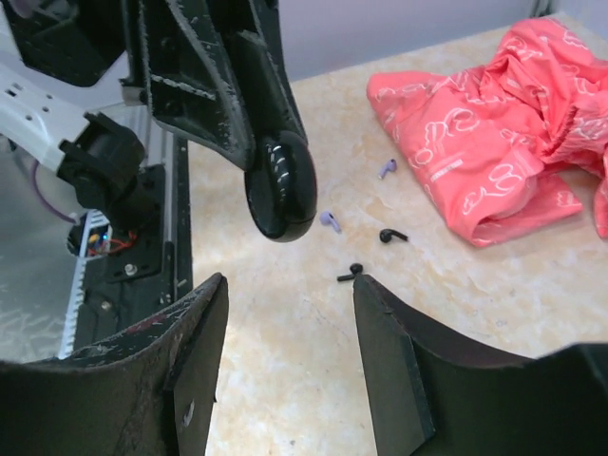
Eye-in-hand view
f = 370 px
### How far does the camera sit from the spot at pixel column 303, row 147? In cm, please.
~15.3 cm

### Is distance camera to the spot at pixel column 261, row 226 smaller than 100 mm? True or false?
False

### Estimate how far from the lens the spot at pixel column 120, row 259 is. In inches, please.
~18.7 in

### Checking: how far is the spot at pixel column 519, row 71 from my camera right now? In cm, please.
~43.0 cm

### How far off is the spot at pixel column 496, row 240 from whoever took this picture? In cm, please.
~41.0 cm

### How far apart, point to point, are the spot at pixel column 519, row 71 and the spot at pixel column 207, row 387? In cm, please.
~48.3 cm

